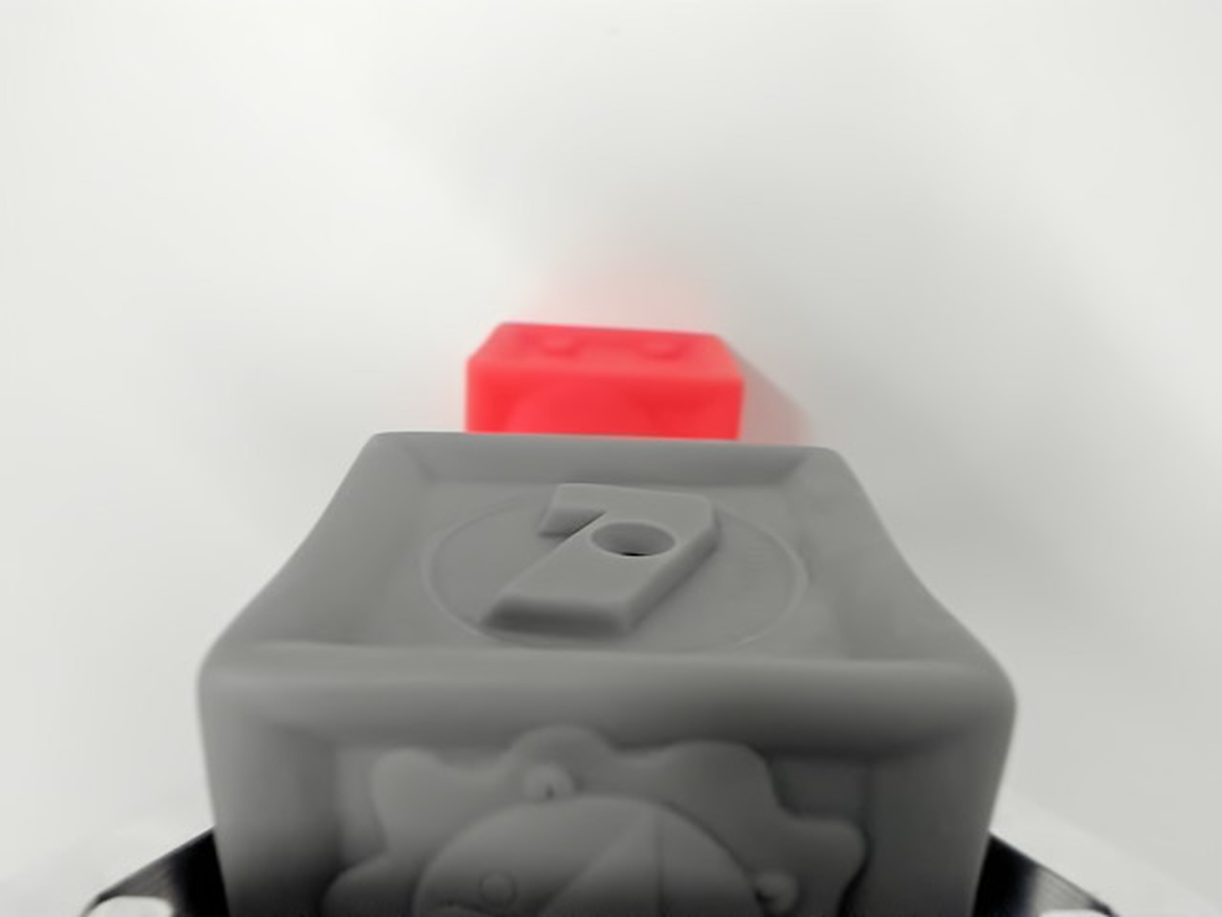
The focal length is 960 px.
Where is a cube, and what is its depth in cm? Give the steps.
Pixel: (537, 377)
Opposite edges: (468, 376), (741, 385)
Span in the image = √((741 − 468)² + (385 − 376)²) = 273 px
True span ≈ 5.3 cm
Depth = focal length × true span / span in the image = 960 × 5.3 / 273 = 18.6 cm
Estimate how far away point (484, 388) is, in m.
0.186
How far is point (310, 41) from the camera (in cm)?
21.7
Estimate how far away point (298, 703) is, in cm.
6.8
